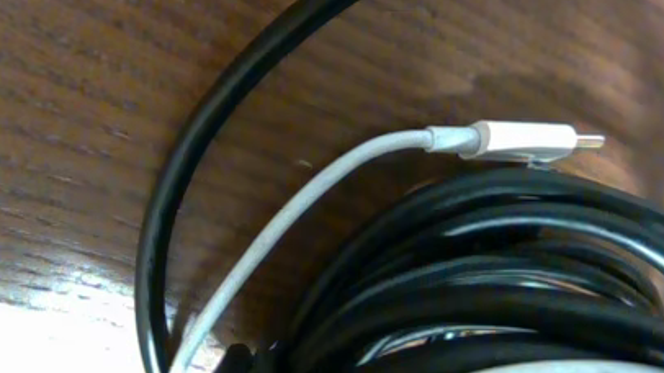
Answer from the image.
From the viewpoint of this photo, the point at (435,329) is 91 mm away.
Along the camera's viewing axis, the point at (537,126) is 97 mm out.
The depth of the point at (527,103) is 98 mm.
